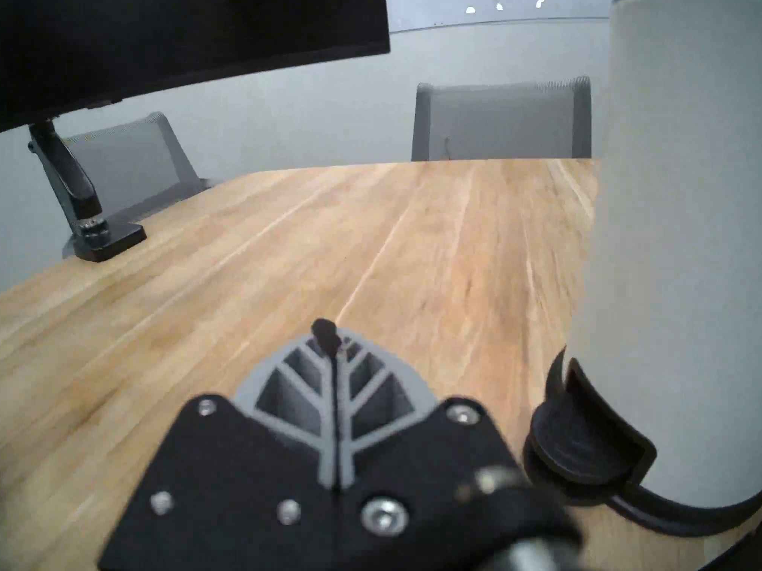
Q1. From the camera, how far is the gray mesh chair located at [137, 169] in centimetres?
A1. 108.1 cm

